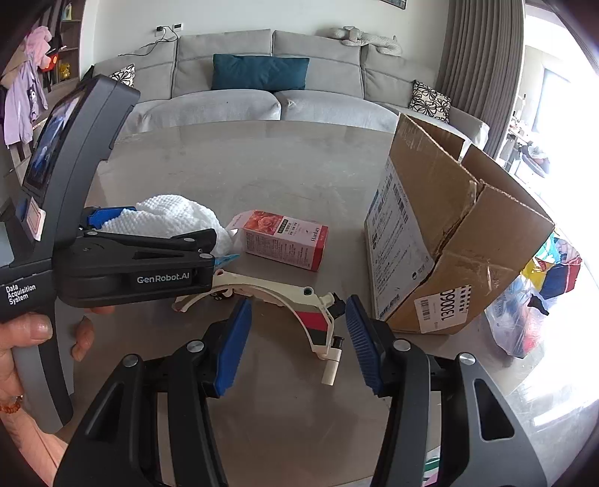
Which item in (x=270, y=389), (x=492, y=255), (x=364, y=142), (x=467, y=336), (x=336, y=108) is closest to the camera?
(x=492, y=255)

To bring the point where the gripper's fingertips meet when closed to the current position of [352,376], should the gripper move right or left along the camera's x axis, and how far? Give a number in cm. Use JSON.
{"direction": "right", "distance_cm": 3.5}

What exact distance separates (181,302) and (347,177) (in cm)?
29.3

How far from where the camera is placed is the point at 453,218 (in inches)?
3.30

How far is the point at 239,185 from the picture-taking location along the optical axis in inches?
11.45

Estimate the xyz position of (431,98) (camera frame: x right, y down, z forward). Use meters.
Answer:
(1.147, -1.291, 1.453)

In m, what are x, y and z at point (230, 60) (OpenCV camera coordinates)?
(-0.462, -1.237, 1.103)

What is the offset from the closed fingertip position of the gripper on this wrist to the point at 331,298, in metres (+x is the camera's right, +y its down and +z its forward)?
(0.020, -0.003, 0.018)

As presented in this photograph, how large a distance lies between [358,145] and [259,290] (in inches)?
17.14

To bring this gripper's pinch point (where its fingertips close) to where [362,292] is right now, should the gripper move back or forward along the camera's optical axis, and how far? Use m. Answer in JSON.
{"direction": "forward", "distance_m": 0.056}

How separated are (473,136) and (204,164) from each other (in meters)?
1.984

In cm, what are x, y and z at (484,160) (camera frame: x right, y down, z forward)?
(16.1, -7.4, 14.1)

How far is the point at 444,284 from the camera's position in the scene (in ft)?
0.359

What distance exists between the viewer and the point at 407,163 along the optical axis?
0.137 metres

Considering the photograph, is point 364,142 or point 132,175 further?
point 364,142

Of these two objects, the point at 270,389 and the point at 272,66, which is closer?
the point at 270,389

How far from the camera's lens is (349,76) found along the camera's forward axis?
1439mm

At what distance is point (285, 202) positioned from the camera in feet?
0.881

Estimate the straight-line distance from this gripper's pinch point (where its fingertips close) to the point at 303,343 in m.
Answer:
0.037

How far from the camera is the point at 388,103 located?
1547 mm

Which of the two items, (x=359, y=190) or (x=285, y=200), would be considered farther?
(x=359, y=190)

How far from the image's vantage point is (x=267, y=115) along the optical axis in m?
1.035

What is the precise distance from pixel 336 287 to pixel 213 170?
25.5 cm

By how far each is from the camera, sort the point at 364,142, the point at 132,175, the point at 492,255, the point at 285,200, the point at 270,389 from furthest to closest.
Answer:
the point at 364,142 > the point at 132,175 > the point at 285,200 > the point at 270,389 > the point at 492,255

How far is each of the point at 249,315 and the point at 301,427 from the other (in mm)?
78

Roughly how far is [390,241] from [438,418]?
14.0 cm

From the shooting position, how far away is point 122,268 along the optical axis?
0.076 meters
